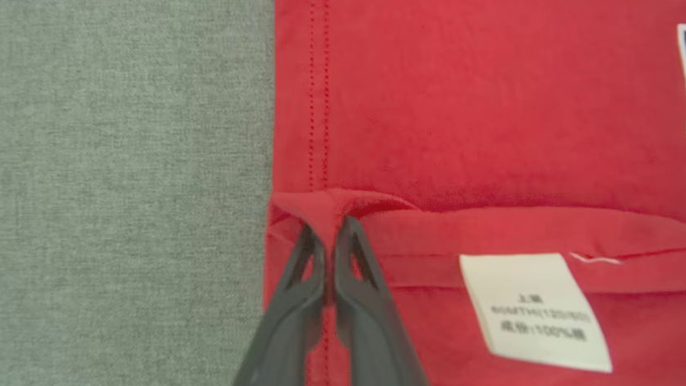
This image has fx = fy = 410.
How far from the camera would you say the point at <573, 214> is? 132 millimeters.
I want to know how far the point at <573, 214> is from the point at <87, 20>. 176 millimeters.
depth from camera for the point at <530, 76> 137 millimeters.
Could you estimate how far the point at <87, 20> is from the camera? 131 millimeters.
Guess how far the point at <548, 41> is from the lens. 138 millimeters.
